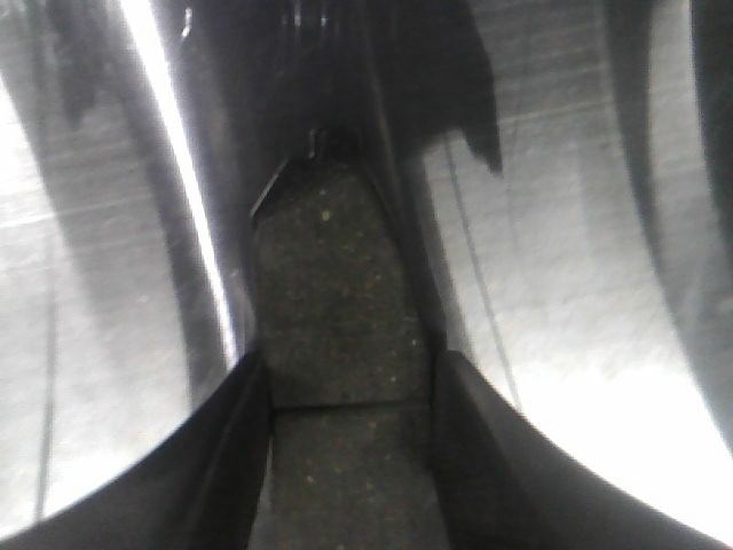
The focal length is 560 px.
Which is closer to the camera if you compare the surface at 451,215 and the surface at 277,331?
the surface at 277,331
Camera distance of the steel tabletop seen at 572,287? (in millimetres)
about 135 millimetres
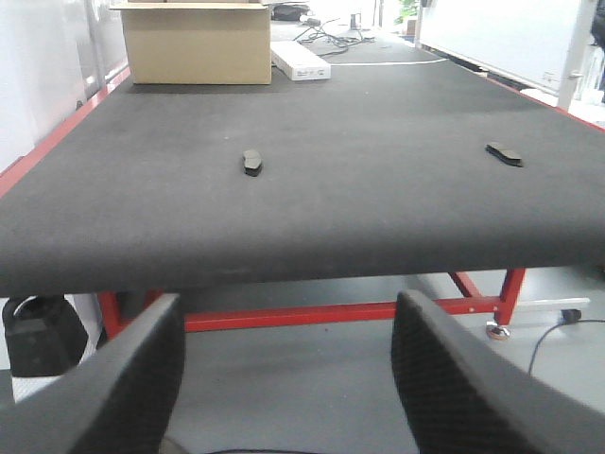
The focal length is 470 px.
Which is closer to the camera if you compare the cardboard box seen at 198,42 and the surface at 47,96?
the surface at 47,96
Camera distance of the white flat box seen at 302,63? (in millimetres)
about 1629 millimetres
